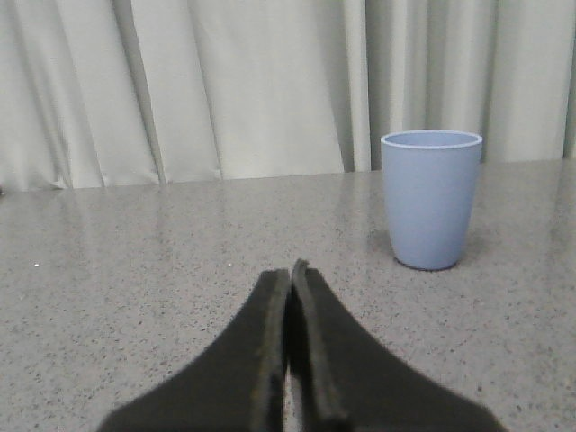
pixel x=402, y=268 distance from viewpoint ... 14.8 inches
est. distance pixel x=148, y=142 to pixel x=282, y=393 ... 24.8 inches
depth of pixel x=148, y=142 ... 26.4 inches
pixel x=116, y=302–pixel x=328, y=298 distance ... 11.5 inches
camera-to-pixel x=180, y=60 distance ... 24.8 inches
